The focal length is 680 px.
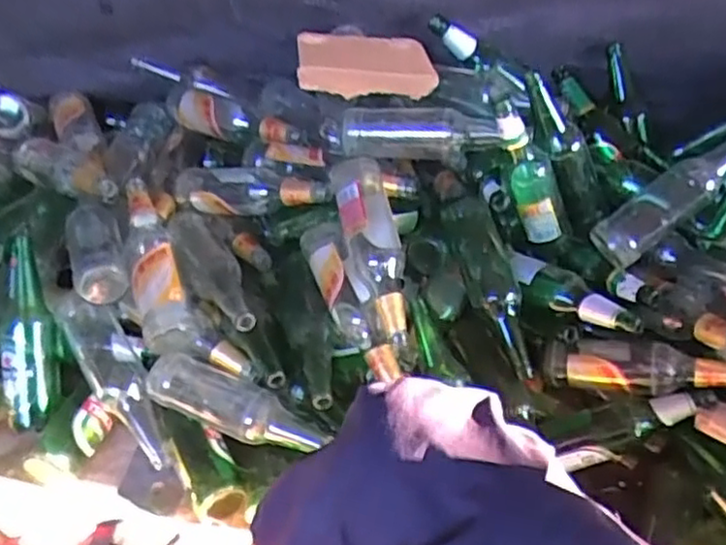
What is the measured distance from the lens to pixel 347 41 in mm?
1017

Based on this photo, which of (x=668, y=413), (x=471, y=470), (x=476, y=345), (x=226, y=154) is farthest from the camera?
(x=226, y=154)

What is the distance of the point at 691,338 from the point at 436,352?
0.336 meters

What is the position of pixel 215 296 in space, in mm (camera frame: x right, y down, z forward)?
(-193, 31, 899)

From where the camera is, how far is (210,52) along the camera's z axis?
1.133m

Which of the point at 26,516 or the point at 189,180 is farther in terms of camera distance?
the point at 189,180

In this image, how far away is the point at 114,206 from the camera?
98.3cm

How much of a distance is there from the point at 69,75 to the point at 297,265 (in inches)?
22.56

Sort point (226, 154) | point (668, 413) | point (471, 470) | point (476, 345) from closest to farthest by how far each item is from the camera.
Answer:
point (471, 470), point (668, 413), point (476, 345), point (226, 154)

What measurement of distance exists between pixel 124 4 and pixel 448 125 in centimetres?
55.1

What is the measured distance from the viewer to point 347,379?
90.3 centimetres

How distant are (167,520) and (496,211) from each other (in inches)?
22.98

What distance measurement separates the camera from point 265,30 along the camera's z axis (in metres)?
1.148

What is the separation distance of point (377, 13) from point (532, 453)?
2.672 ft

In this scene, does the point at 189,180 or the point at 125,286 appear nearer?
the point at 125,286

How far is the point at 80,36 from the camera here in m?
1.143

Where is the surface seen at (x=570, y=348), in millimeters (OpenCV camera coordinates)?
(279, 102, 906)

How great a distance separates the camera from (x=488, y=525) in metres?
0.398

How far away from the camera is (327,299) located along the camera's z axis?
0.901 m

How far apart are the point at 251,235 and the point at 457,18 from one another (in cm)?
45.5

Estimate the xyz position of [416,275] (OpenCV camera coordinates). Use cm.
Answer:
(7.9, 0.5, 100.8)

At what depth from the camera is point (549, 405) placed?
97.0 cm
